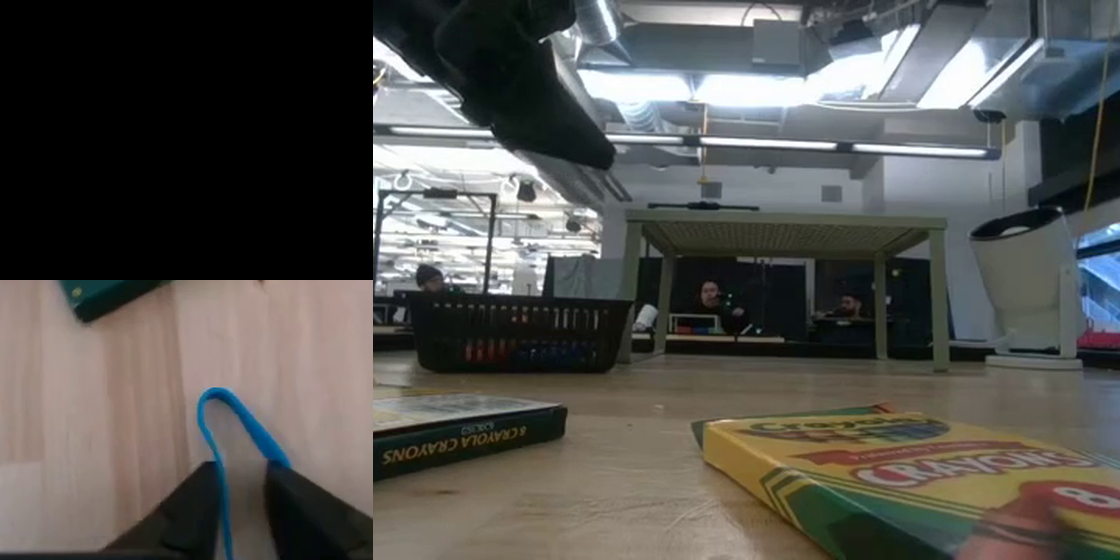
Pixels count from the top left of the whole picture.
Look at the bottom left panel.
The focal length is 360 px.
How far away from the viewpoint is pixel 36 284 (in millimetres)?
111

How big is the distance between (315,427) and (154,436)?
1.77 inches

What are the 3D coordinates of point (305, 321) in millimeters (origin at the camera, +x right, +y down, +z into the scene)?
(35, -29, 103)

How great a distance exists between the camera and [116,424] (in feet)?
0.337

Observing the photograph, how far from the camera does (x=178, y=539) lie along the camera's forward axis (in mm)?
62

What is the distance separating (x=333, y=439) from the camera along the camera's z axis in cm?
9.7

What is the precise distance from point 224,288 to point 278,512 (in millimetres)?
66

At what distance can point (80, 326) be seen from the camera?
0.353ft

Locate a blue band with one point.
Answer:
[254,429]

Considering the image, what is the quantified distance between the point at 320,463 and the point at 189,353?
48 mm

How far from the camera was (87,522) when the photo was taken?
10.0 cm

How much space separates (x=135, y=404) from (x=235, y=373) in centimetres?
3.0

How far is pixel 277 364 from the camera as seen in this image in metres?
0.102

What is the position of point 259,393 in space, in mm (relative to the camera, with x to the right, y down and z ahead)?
(21, -8, 101)

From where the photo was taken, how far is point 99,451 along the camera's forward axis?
0.335 feet
